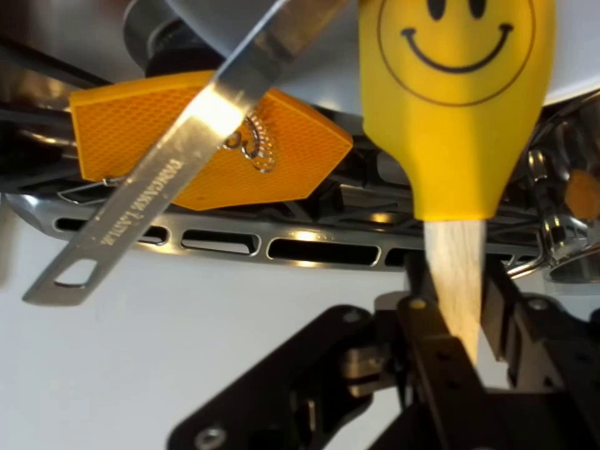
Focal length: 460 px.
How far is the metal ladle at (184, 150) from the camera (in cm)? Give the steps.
Real size: about 1.7 cm
Endpoints: (164, 133), (203, 166)
Size in the image = sqrt((203 - 164)^2 + (166 - 133)^2) = 51 px
Distance = focal length * real size / size in the image = 460 * 1.7 / 51 = 15.3 cm
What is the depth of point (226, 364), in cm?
47.4
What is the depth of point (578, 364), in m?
0.093
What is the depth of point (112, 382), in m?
0.420
